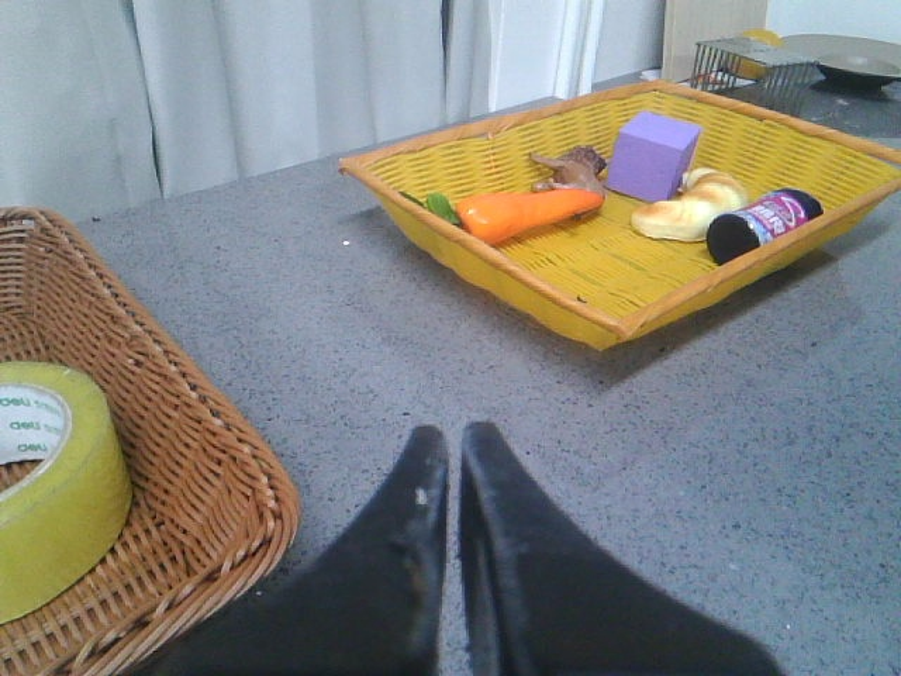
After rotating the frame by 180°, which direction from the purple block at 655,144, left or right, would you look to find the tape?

right

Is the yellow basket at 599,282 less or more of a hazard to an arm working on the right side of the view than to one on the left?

more

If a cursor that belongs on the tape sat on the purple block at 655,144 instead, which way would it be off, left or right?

right

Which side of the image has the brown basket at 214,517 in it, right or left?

left

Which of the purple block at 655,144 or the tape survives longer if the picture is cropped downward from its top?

the tape

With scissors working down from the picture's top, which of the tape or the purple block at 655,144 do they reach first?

the purple block

